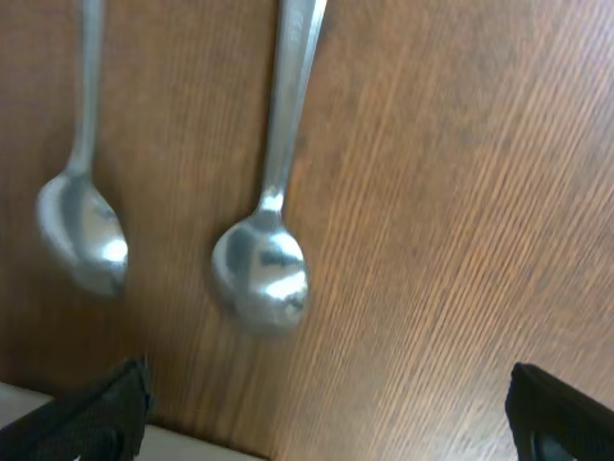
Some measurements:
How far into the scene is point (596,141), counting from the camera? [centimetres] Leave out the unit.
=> 14.0
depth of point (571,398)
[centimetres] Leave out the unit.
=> 7.0
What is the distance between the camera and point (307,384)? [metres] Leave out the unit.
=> 0.200
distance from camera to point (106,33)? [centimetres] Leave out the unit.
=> 16.3
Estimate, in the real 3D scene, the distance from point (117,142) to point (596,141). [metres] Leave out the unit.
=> 0.185
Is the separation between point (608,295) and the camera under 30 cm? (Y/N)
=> Y
